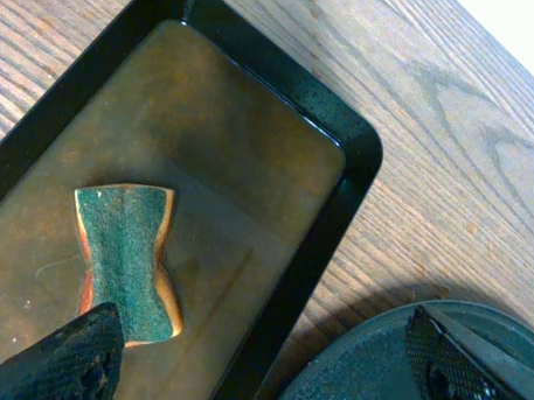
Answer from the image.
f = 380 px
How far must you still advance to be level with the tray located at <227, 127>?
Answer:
189 mm
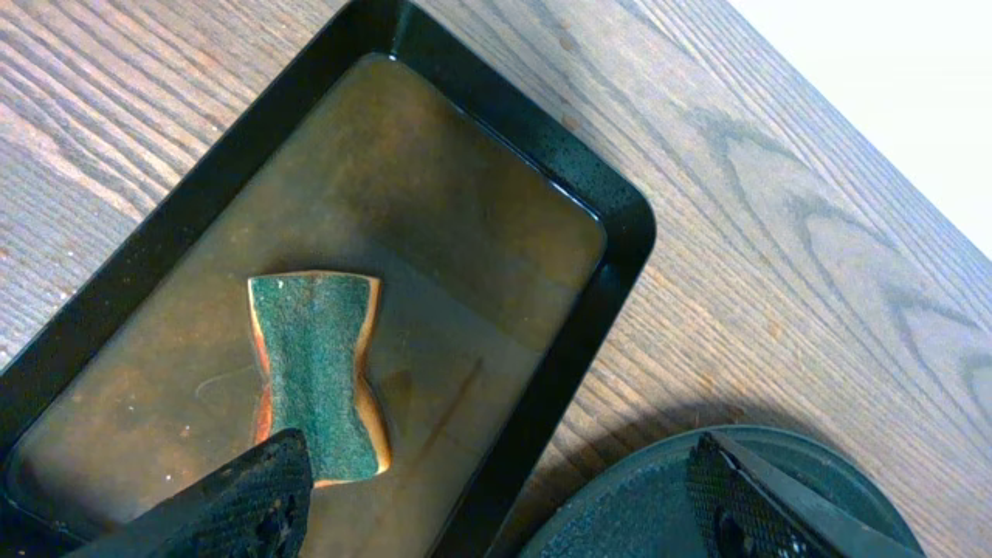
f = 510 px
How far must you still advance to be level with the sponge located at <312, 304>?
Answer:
109 mm
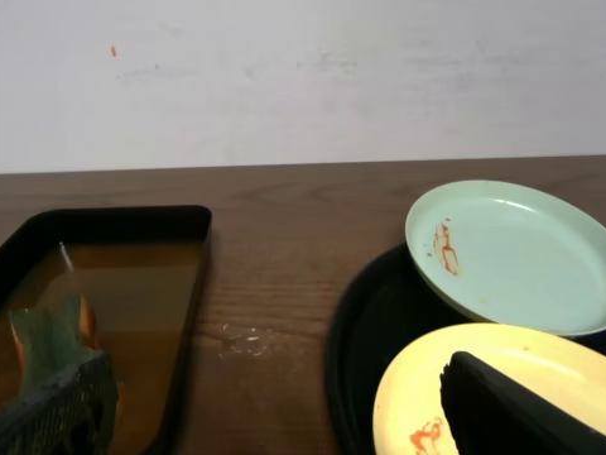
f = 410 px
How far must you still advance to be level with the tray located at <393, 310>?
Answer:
202 mm
